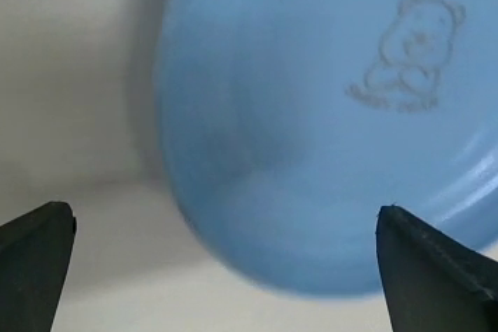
- How far to the side of the end effector does the blue plate seen at (x=424, y=3) lie (centimeters)? Answer in a sentence.
- The left/right gap between the gripper fingers and the blue plate seen at (x=424, y=3) measures 6.9 cm right.
- How far forward of the tool tip is the blue plate seen at (x=424, y=3), along the tool axis (centimeters)? Answer in a sentence.
- Looking down the gripper's axis, the fingertips are behind the blue plate seen at (x=424, y=3) by 8.1 cm.
